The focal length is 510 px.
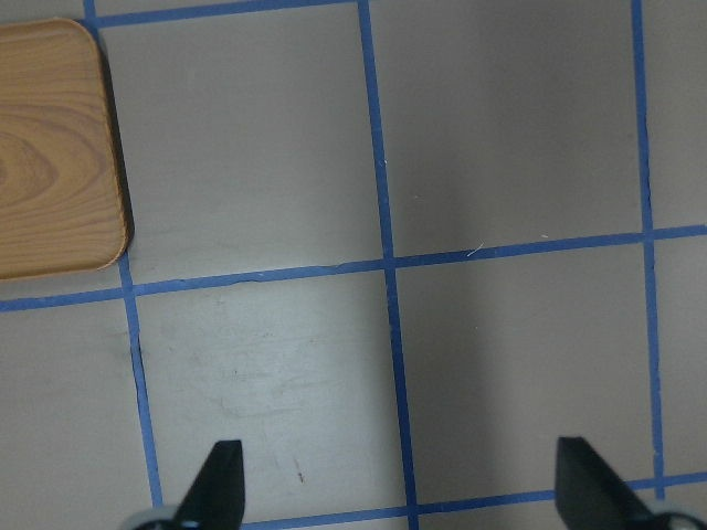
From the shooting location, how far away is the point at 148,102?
0.458 m

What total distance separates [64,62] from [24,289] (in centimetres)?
20.9

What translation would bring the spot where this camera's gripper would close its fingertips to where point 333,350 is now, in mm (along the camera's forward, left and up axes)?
(318, 36, -23)

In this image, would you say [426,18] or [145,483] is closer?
[426,18]

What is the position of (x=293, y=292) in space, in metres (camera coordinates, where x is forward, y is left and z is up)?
(0.473, 0.060, -0.026)

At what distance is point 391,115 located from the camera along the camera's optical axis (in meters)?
0.462

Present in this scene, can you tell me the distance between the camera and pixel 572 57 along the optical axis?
1.506 feet

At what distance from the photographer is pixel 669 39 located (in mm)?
459

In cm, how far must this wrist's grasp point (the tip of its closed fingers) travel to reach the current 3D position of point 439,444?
35.1

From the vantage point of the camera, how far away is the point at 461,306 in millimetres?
476

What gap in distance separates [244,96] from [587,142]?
1.028 feet

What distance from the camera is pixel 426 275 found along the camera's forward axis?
47.4cm

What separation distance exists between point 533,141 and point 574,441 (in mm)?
375

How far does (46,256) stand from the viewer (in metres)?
0.466

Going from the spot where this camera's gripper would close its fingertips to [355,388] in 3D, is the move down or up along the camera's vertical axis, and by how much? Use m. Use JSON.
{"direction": "down", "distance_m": 0.058}

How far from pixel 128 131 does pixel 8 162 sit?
0.368ft

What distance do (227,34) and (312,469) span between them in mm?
408

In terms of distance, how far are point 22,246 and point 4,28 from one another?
0.193 m

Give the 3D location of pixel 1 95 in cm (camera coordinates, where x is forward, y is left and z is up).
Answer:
(45.3, 31.9, 15.1)

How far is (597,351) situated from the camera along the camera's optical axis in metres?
0.481

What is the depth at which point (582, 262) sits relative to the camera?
47.4 centimetres

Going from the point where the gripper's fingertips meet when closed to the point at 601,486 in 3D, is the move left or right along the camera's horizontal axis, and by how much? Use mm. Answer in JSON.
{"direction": "right", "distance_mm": 45}

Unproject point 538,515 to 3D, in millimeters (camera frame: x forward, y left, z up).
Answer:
(493, -174, -243)
